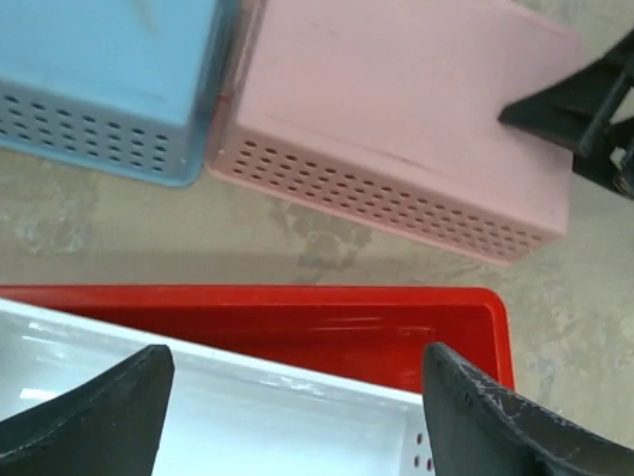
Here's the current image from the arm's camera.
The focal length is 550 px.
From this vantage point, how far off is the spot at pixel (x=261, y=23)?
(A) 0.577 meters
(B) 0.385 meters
(B) 0.385 meters

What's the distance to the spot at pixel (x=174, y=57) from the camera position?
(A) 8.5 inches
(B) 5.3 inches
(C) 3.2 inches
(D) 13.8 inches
(D) 13.8 inches

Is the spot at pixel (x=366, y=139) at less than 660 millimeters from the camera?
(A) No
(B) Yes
(B) Yes

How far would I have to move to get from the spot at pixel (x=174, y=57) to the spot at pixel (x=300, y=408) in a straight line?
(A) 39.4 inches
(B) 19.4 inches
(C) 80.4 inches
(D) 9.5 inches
(D) 9.5 inches

